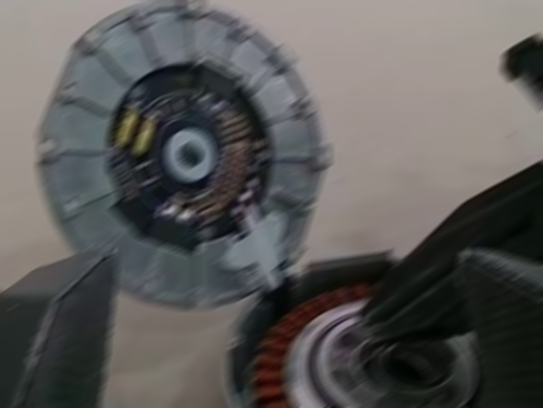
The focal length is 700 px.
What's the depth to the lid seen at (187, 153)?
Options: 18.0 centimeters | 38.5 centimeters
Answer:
18.0 centimeters
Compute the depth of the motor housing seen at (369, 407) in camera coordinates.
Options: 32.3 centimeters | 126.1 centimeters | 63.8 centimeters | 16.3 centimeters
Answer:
16.3 centimeters
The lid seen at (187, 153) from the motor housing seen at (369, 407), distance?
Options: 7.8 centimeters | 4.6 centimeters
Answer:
7.8 centimeters
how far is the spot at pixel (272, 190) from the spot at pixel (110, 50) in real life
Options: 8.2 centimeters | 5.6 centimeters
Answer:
5.6 centimeters
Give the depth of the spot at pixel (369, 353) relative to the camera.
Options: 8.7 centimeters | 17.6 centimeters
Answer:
17.6 centimeters
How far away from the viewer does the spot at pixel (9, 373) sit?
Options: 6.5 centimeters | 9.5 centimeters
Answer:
6.5 centimeters
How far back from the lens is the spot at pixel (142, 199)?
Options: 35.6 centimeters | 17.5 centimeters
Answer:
17.5 centimeters
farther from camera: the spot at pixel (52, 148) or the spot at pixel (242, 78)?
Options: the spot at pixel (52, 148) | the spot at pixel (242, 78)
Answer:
the spot at pixel (242, 78)
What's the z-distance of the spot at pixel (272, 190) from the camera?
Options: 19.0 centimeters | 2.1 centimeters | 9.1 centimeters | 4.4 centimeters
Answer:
19.0 centimeters
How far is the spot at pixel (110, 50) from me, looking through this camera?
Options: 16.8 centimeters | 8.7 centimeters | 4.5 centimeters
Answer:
16.8 centimeters
